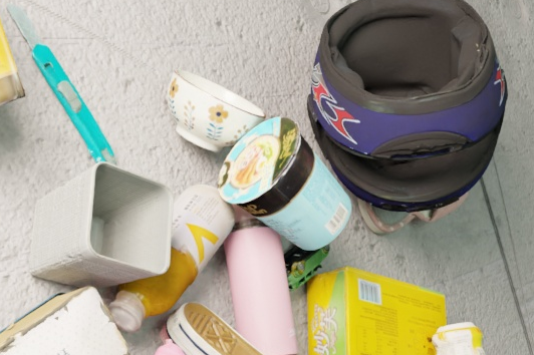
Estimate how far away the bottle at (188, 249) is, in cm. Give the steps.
Endpoints: (217, 190), (121, 330)
True size ≈ 17.5 cm
Size in the image = √((217 − 121)² + (330 − 190)²) = 170 px
Focal length ≈ 920 px
Distance from the camera = focal length × true size ÷ size in the image = 920 × 17.5 ÷ 170 = 94.7 cm
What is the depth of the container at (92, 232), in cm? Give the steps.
Endpoints: (32, 225), (171, 225)
True size ≈ 13.0 cm
Size in the image = 171 − 32 = 139 px
Distance from the camera = focal length × true size ÷ size in the image = 920 × 13.0 ÷ 139 = 86.0 cm
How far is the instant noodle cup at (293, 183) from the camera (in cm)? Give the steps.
Endpoints: (244, 133), (327, 246)
True size ≈ 15.0 cm
Size in the image = √((327 − 244)² + (246 − 133)²) = 140 px
Distance from the camera = focal length × true size ÷ size in the image = 920 × 15.0 ÷ 140 = 98.6 cm
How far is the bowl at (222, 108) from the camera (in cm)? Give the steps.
Endpoints: (172, 75), (263, 121)
True size ≈ 11.3 cm
Size in the image = √((263 − 172)² + (121 − 75)²) = 102 px
Distance from the camera = focal length × true size ÷ size in the image = 920 × 11.3 ÷ 102 = 101.9 cm
